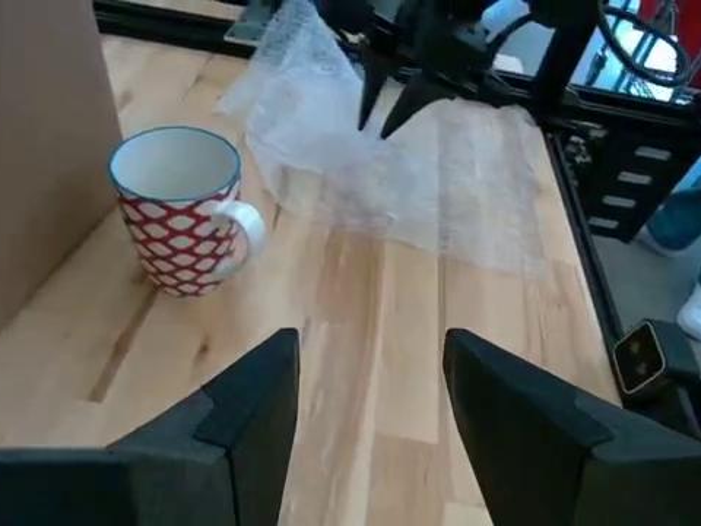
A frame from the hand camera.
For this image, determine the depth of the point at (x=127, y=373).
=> About 30.2 cm.
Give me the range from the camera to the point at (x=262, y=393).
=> Somewhere near 7.1 cm.
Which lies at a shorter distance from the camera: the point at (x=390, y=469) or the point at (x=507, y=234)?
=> The point at (x=390, y=469) is closer to the camera.
